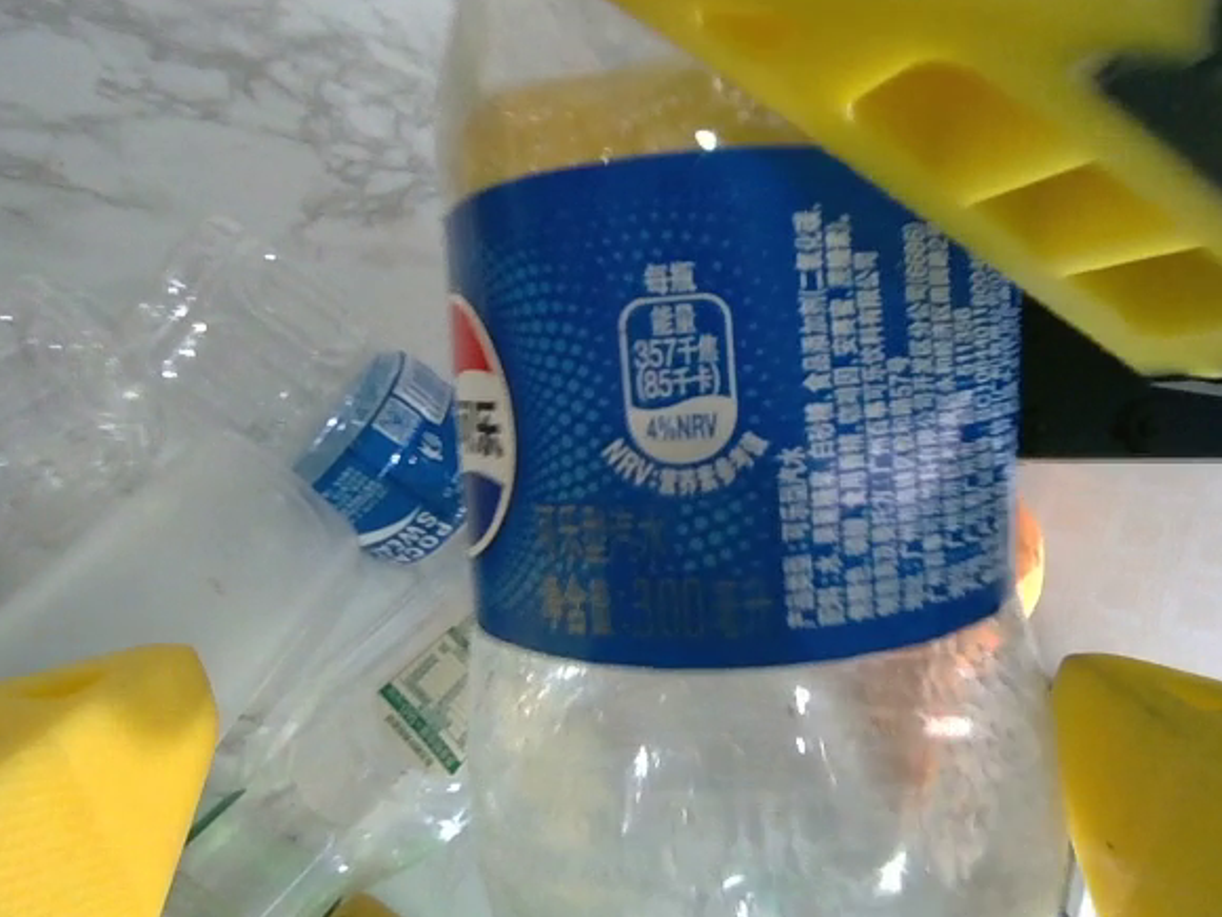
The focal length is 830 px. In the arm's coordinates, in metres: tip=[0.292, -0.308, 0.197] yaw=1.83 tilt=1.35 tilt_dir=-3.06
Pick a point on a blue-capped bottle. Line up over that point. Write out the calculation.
Blue-capped bottle: at (243, 329)
Going straight down, the gripper lands at: (624, 694)
Offset right in the picture ≈ -0.047 m
Offset up in the picture ≈ 0.202 m
Picture right, in the arm's axes = (cos(yaw), sin(yaw)) = (cos(1.83), sin(1.83)) = (-0.256, 0.967)
Picture up, in the arm's axes = (-sin(yaw), cos(yaw)) = (-0.967, -0.256)
Move = offset right × picture right + offset up × picture up = -0.047 × (-0.256, 0.967) + 0.202 × (-0.967, -0.256) = (-0.183, -0.097) m
Target = tip + move = (0.292, -0.308) + (-0.183, -0.097) = (0.109, -0.405) m
Distance to move = √((-0.183)² + (-0.097)²) = 0.207 m
Lined up before moving (within 0.02 m)? 0.207 ≥ 0.02, so no
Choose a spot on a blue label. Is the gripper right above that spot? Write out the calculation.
Blue label: at (382, 460)
Going straight down, the gripper lands at: (624, 694)
Offset right in the picture ≈ 0.004 m
Offset up in the picture ≈ 0.128 m
Picture right, in the arm's axes = (cos(yaw), sin(yaw)) = (cos(1.83), sin(1.83)) = (-0.256, 0.967)
Picture up, in the arm's axes = (-sin(yaw), cos(yaw)) = (-0.967, -0.256)
Move = offset right × picture right + offset up × picture up = 0.004 × (-0.256, 0.967) + 0.128 × (-0.967, -0.256) = (-0.125, -0.029) m
Target = tip + move = (0.292, -0.308) + (-0.125, -0.029) = (0.167, -0.337) m
Distance to move = √((-0.125)² + (-0.029)²) = 0.128 m
Lined up (within 0.02 m)? 0.128 ≥ 0.02, so no
